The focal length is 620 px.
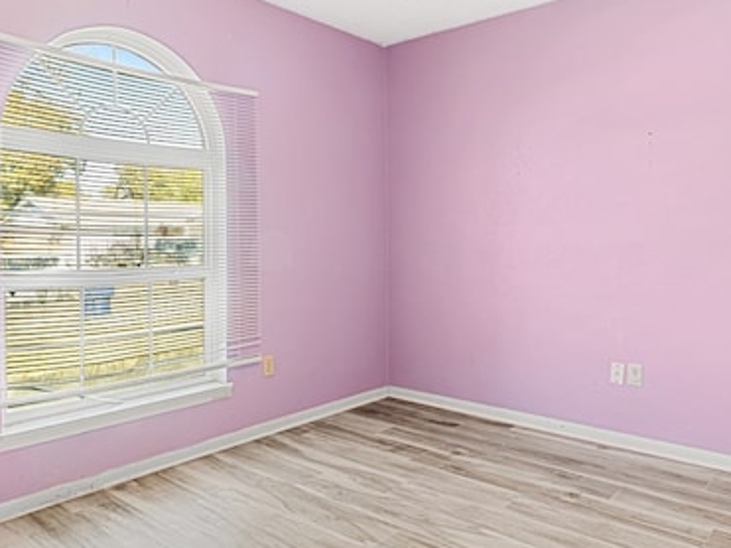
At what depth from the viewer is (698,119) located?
3.11 metres

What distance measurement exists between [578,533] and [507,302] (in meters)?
1.67

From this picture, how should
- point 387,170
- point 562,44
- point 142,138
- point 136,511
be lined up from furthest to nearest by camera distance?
1. point 387,170
2. point 562,44
3. point 142,138
4. point 136,511

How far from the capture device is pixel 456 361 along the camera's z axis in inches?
160

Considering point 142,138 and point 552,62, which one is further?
point 552,62

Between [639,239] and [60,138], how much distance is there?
2.88 metres

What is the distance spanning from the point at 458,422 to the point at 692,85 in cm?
221

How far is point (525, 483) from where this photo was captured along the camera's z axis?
9.39 ft

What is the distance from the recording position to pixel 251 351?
3475 mm

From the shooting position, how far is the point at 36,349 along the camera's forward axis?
262cm

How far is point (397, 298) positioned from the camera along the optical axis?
4389mm

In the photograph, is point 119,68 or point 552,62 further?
point 552,62

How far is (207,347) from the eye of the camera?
131 inches

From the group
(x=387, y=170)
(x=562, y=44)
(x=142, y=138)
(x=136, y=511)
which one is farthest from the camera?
(x=387, y=170)

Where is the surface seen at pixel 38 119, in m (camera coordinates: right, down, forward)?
(-1.40, -0.66, 2.63)

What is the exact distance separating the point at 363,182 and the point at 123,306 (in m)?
1.89

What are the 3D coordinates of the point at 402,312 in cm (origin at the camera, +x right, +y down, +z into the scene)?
(26, 28, 436)

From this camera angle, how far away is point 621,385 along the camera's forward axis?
133 inches

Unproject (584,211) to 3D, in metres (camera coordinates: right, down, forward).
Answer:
(1.22, -0.34, 3.51)

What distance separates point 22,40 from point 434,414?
2992mm

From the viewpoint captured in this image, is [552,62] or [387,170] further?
[387,170]

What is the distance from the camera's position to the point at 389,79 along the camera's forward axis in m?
4.37

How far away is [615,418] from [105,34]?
10.6 feet
